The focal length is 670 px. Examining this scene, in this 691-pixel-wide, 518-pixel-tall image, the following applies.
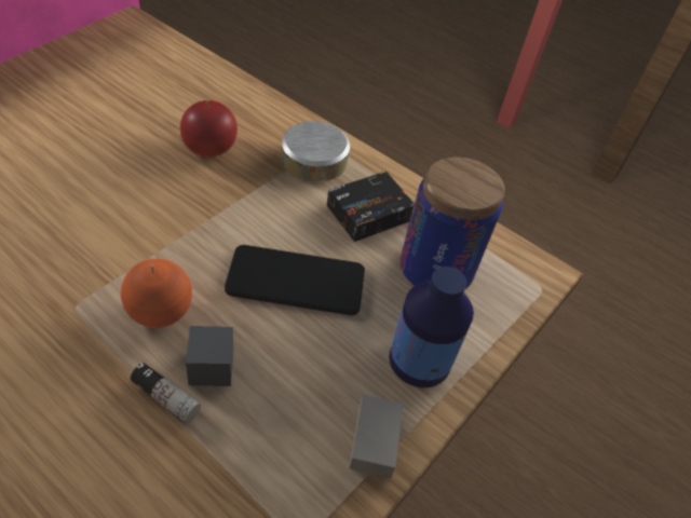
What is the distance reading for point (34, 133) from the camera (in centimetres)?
83.9

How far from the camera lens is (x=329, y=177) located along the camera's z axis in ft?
2.720

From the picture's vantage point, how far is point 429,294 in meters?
0.593

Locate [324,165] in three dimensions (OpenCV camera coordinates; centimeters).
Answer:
(-2.6, -11.2, 81.0)

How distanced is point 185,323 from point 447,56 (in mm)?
2337

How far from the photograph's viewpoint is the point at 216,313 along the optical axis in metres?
0.690

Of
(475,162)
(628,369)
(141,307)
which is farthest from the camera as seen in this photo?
(628,369)

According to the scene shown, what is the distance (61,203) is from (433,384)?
47.0 cm

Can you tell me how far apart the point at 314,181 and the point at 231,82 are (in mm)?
236

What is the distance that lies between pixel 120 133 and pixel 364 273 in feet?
1.245

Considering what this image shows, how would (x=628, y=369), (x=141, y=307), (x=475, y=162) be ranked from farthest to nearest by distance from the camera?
(x=628, y=369)
(x=475, y=162)
(x=141, y=307)

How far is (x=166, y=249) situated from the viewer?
737mm

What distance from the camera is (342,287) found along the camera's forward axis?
0.721m

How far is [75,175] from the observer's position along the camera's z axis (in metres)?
0.798

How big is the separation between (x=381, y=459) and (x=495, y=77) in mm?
2362

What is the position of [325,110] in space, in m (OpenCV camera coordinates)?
(-0.073, -0.540, 2.448)

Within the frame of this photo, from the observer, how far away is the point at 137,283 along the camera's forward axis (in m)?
0.628

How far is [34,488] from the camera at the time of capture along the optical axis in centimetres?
55.3

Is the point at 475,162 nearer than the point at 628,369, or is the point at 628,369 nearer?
the point at 475,162

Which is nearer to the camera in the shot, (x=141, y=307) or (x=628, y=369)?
(x=141, y=307)

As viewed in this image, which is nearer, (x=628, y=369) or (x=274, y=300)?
(x=274, y=300)

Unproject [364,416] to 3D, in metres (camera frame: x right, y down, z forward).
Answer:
(0.017, 0.142, 0.608)

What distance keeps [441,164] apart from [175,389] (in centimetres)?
33.6
